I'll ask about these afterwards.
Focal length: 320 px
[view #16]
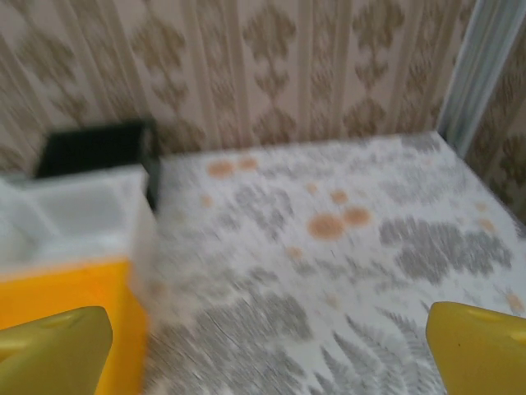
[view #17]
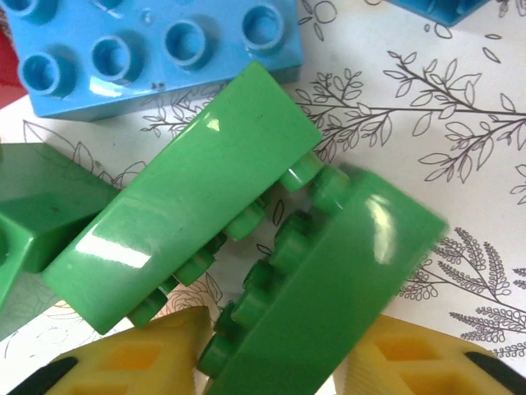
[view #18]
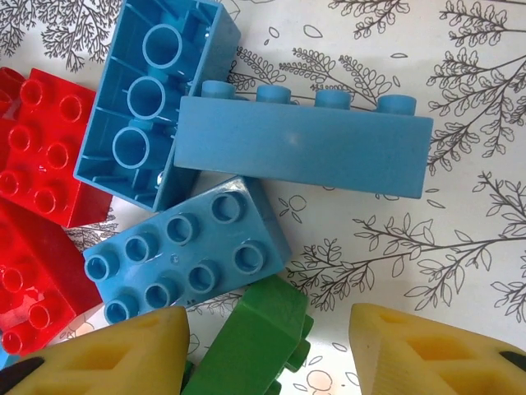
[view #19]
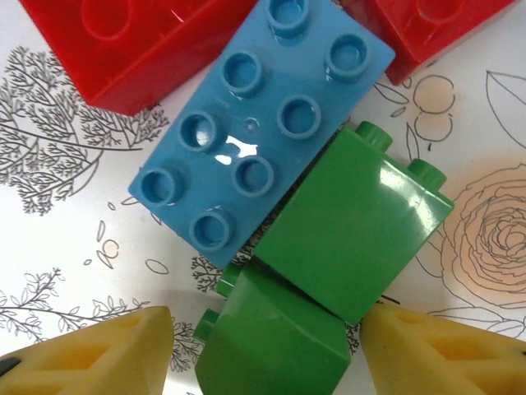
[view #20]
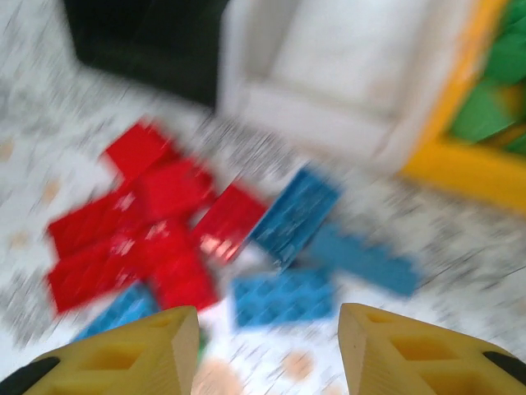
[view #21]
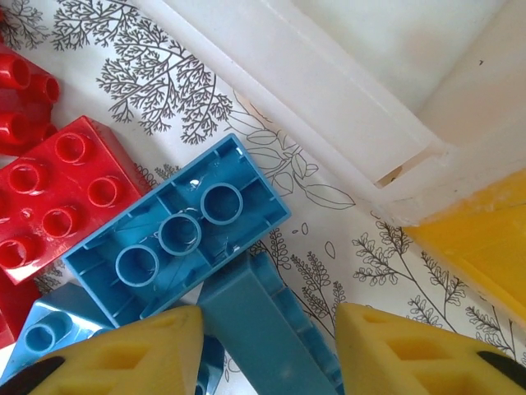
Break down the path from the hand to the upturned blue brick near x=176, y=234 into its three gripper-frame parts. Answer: Left by 1.1 in, up by 0.7 in, forward by 0.7 in
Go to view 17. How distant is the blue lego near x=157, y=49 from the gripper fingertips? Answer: About 3.0 in
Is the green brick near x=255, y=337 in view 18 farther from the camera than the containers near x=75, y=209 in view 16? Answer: Nope
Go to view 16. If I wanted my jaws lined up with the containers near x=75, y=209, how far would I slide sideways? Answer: Left by 8.5 in
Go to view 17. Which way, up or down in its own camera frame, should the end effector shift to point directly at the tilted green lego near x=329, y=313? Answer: Up
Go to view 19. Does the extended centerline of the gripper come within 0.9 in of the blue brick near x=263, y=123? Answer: Nope
